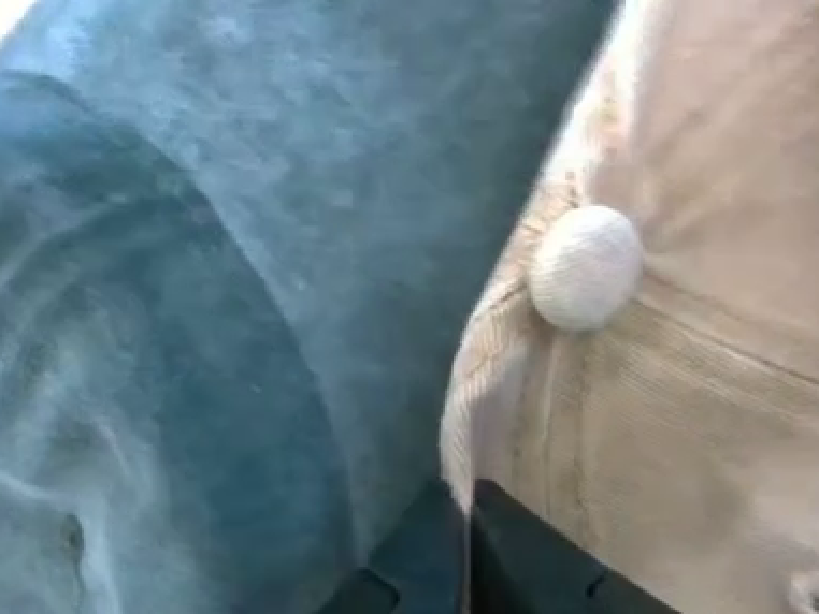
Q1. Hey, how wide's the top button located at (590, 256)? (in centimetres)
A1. 1.7 centimetres

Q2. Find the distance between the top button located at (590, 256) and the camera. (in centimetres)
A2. 9.0 centimetres

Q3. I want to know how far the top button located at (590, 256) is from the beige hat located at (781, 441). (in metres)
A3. 0.041 metres

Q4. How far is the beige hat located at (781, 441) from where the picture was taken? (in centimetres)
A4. 10.0 centimetres

